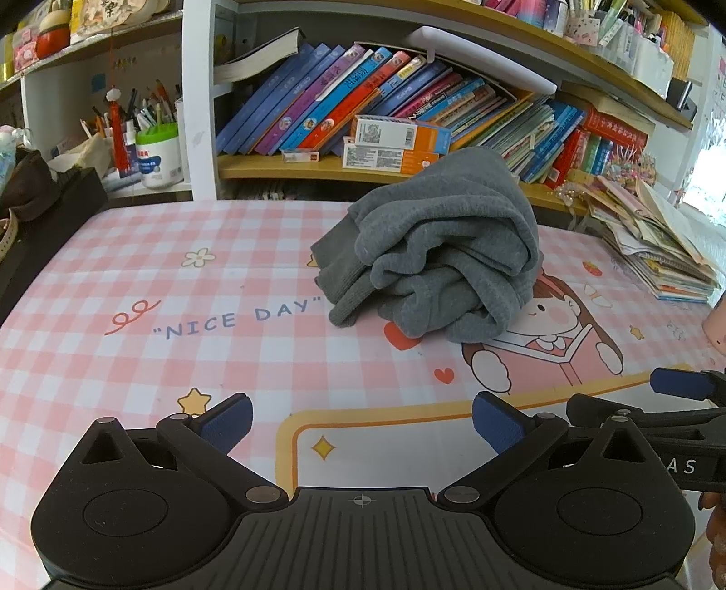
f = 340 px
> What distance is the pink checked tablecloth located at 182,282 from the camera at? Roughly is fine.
The camera is 30cm from the pink checked tablecloth located at 182,282.
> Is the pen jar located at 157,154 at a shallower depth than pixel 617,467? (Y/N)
N
